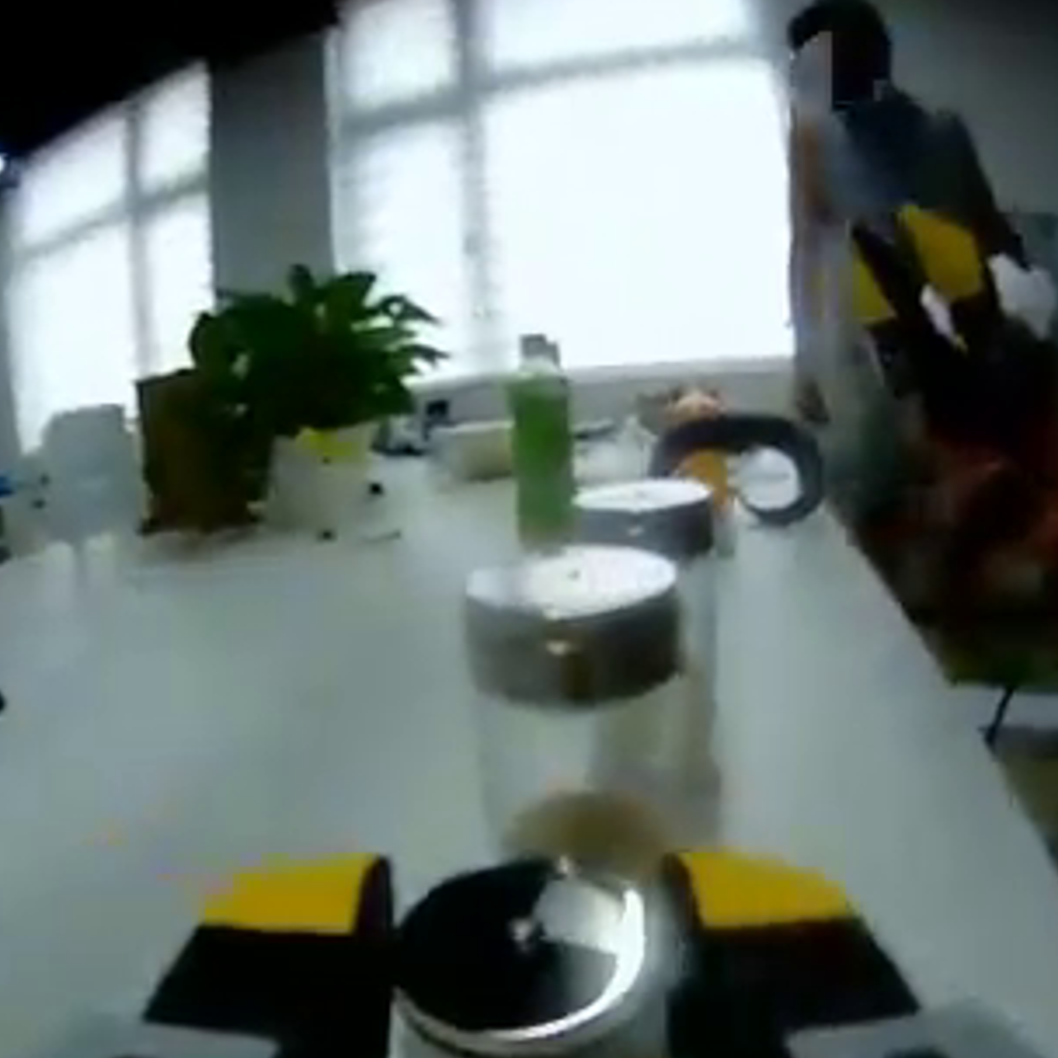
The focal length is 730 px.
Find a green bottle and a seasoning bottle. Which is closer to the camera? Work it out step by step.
Green bottle: at (537, 391), depth ≈ 71.5 cm
Seasoning bottle: at (569, 631), depth ≈ 15.9 cm
Comparison: 15.9 < 71.5
Closer: seasoning bottle
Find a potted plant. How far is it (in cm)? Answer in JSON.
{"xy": [308, 363], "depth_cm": 93.2}
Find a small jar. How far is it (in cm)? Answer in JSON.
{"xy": [530, 962], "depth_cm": 9.4}
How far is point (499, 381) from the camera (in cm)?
261.3
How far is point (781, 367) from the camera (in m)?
2.318
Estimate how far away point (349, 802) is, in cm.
29.9
